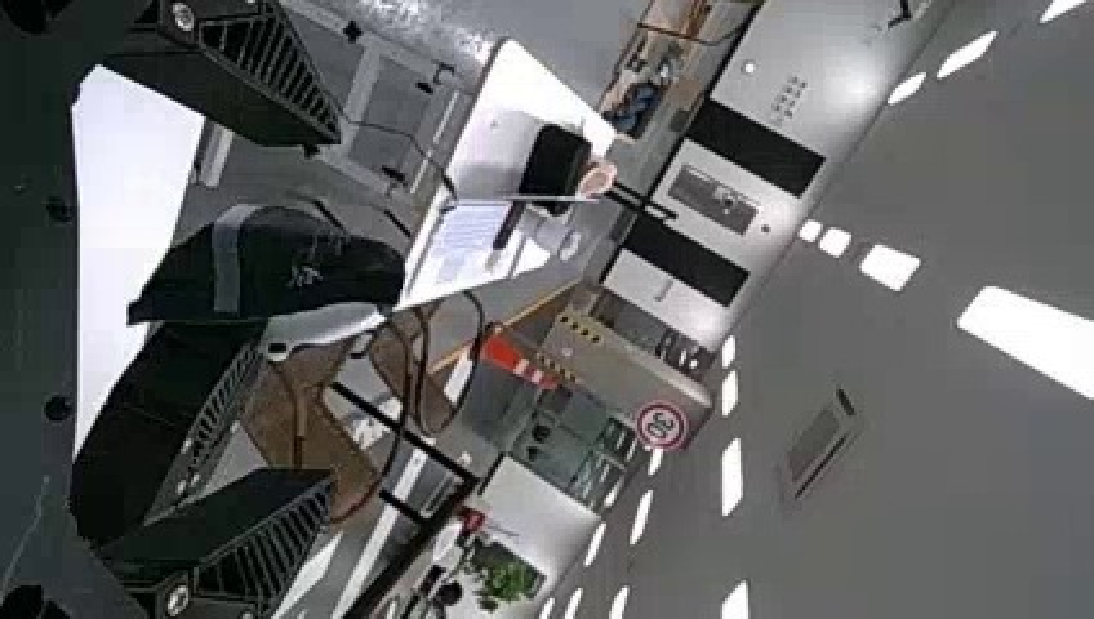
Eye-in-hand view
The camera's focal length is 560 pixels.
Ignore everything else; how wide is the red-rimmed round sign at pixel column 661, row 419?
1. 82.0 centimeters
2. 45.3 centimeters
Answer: 2
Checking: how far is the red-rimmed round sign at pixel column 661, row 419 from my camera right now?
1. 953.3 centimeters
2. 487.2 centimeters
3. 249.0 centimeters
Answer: 2
